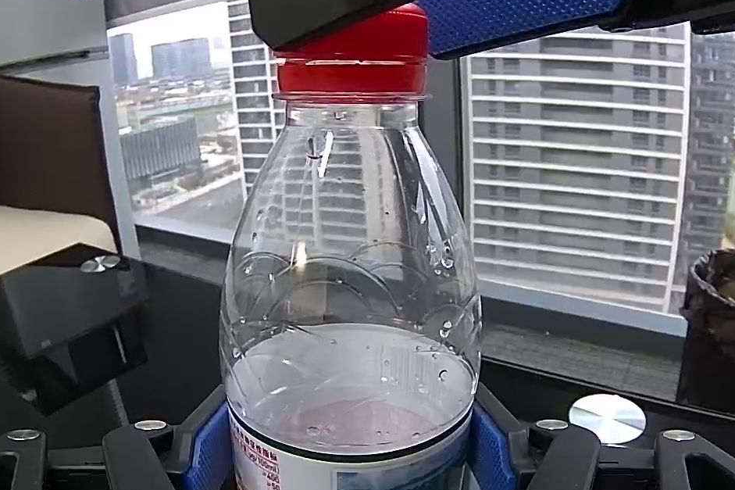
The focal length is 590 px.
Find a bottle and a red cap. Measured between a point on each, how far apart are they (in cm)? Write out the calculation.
Bottle: at (351, 301), depth ≈ 9.9 cm
Red cap: at (369, 61), depth ≈ 10.8 cm
Gap in the image plane ≈ 4.5 cm
Depth gap = 10.8 − 9.9 = 0.9 cm
Distance = √(gap in the image plane² + depth gap²) = √(4.5² + 0.9²) = 4.6 cm
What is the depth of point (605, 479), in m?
0.087
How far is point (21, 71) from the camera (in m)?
1.352
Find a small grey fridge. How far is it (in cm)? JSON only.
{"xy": [18, 8], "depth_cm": 128.4}
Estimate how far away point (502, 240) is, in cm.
130.2
